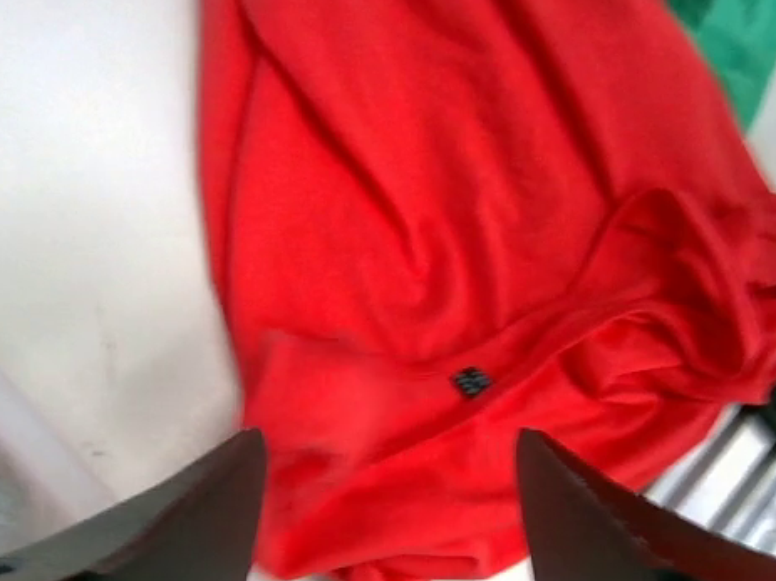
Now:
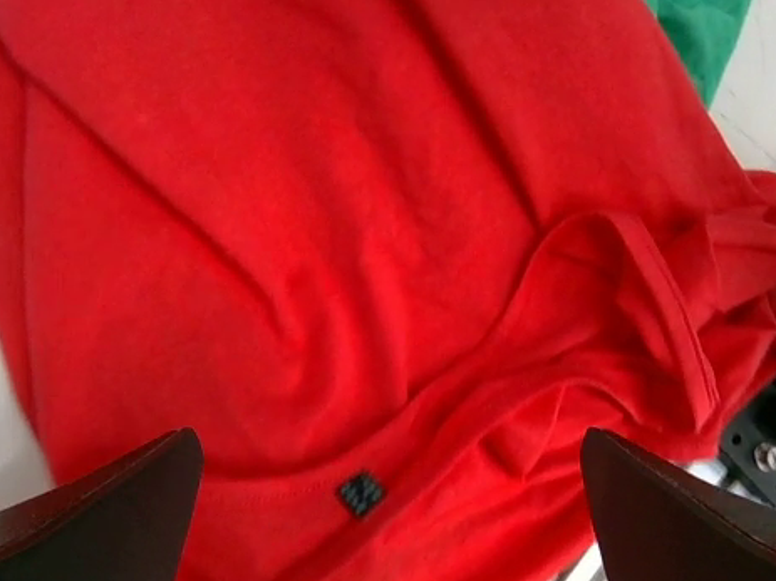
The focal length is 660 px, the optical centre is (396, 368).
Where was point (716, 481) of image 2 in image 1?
[763, 445]
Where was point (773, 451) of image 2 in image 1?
out of view
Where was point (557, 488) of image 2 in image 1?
[628, 412]
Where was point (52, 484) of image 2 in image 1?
[225, 348]
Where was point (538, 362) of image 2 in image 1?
[613, 305]
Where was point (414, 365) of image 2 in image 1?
[512, 300]
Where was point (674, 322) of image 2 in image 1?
[727, 266]
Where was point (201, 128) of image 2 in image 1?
[372, 100]
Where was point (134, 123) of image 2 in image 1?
[329, 89]
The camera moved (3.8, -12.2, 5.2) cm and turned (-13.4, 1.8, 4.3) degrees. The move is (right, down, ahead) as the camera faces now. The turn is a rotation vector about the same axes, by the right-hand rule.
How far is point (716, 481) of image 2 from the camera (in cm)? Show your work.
Same point in image 1: (763, 445)
Lens distortion: small
With the camera's turn undone = (763, 445) rotated by (13.4, -1.8, -4.3) degrees = (737, 263)
Shift in y = 263 - 481 = -218 px
Pixels from centre = 263 - 368 = -105 px
Depth = (focal length · move down - pixels from centre · move ahead) / shift = (660 · (-12.2) - (-105) · 5.2) / (-218) = (-8052 - (-546)) / (-218) = -7506 / (-218) = 34.4 cm
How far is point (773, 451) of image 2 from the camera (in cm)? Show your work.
Same point in image 1: out of view, so can't triangulate
Estimated depth ≈ 34.5 cm
